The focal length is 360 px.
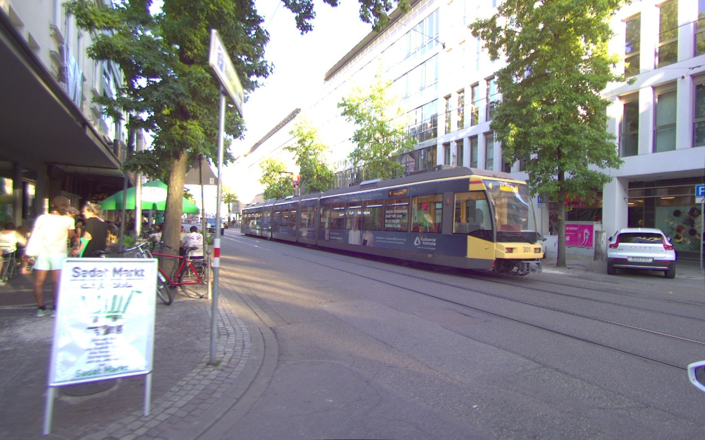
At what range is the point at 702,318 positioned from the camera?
6.35 metres

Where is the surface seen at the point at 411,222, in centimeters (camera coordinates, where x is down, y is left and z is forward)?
(-1, -199, 1269)

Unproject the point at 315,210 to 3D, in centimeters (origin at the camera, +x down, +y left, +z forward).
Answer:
(-68, 227, 2087)

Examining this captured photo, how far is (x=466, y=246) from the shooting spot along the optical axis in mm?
10625

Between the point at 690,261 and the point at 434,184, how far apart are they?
1243 centimetres

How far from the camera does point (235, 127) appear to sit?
7.21m

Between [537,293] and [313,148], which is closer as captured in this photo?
[537,293]

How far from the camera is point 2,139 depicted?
10.4m

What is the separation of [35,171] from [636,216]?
89.6ft

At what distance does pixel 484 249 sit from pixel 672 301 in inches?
161

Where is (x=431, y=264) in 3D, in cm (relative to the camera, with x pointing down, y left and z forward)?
(138, -266, 1253)

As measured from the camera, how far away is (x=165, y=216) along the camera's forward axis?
7.34 metres

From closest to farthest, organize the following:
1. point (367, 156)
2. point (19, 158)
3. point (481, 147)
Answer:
point (19, 158), point (481, 147), point (367, 156)

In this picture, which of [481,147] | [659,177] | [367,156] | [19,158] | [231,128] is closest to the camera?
[231,128]

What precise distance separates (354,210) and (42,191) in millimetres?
12289

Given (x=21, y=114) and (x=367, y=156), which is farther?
(x=367, y=156)

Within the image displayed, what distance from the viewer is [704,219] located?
55.0 ft

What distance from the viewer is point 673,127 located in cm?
1480

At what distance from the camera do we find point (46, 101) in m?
6.95

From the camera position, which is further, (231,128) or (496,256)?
(496,256)

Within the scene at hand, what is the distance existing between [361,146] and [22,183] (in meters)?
19.3

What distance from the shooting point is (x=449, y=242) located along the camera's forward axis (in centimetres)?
1116

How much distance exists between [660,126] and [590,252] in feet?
19.6
